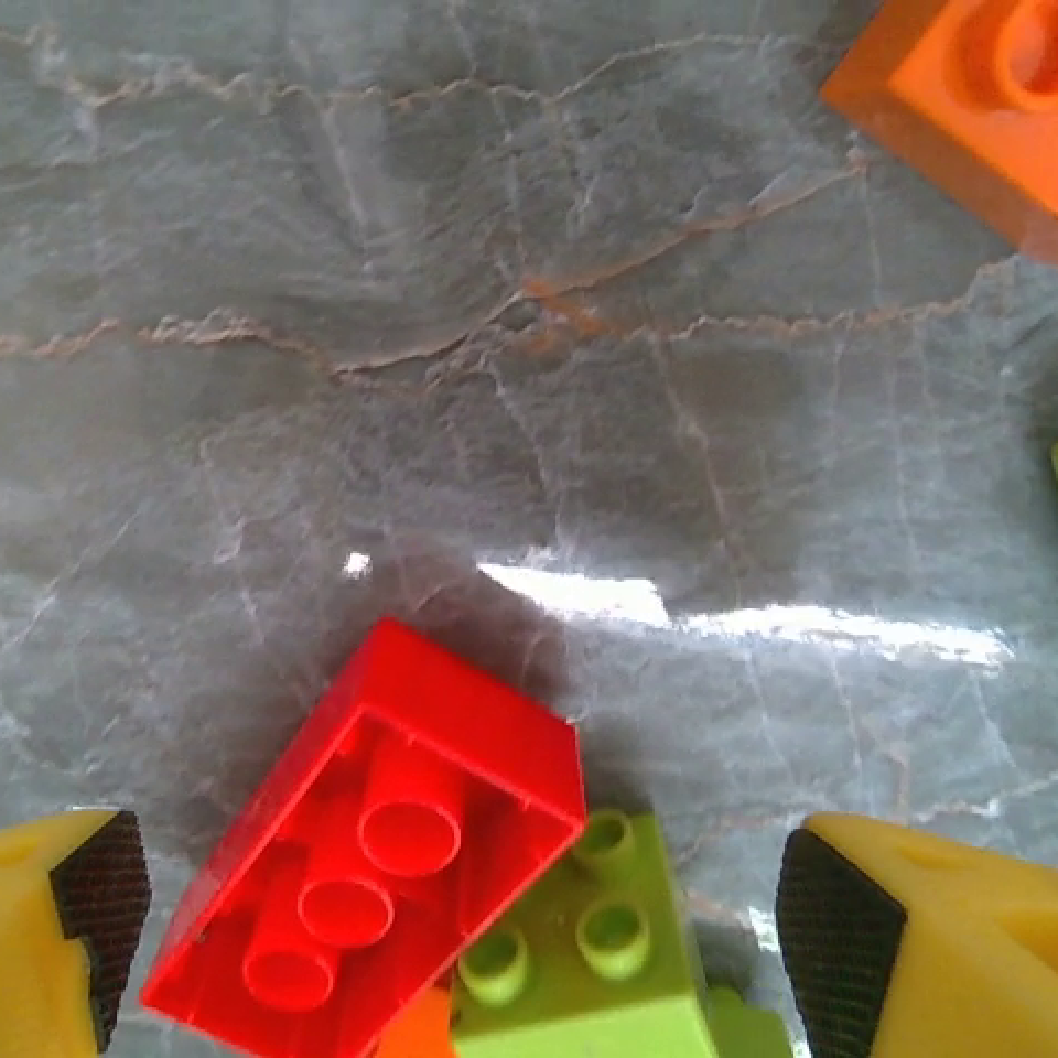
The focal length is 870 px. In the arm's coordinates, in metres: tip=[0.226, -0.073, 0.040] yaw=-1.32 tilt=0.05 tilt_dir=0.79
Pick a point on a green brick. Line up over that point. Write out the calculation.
Green brick: pixel (580, 948)
Where the gripper would land: (463, 785)
Error right in the image ~ 0.014 m
Error up in the image ~ -0.021 m
Image right, in the arm's axes = (cos(yaw), sin(yaw)) = (cos(-1.32), sin(-1.32)) = (0.248, -0.969)
Image up, in the arm's axes = (-sin(yaw), cos(yaw)) = (0.969, 0.248)
Move = error right * image right + error up * image up = 0.014 * (0.248, -0.969) + (-0.021) * (0.969, 0.248) = (-0.017, -0.019) m
New position = tip + move = (0.226, -0.073) + (-0.017, -0.019) = (0.209, -0.092) m
Length of the move = sqrt((-0.017)**2 + (-0.019)**2) = 0.025 m
Lined up already (within 0.02 m)? 0.025 >= 0.02, so no
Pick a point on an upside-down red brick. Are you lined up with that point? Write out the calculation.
Upside-down red brick: pixel (362, 873)
Where the gripper would land: (463, 785)
Error right in the image ~ -0.013 m
Error up in the image ~ -0.013 m
Image right, in the arm's axes = (cos(yaw), sin(yaw)) = (cos(-1.32), sin(-1.32)) = (0.248, -0.969)
Image up, in the arm's axes = (-sin(yaw), cos(yaw)) = (0.969, 0.248)
Move = error right * image right + error up * image up = -0.013 * (0.248, -0.969) + (-0.013) * (0.969, 0.248) = (-0.016, 0.009) m
New position = tip + move = (0.226, -0.073) + (-0.016, 0.009) = (0.210, -0.064) m
Length of the move = sqrt((-0.016)**2 + 0.009**2) = 0.018 m
Lined up (within 0.02 m)? 0.018 < 0.02, so yes
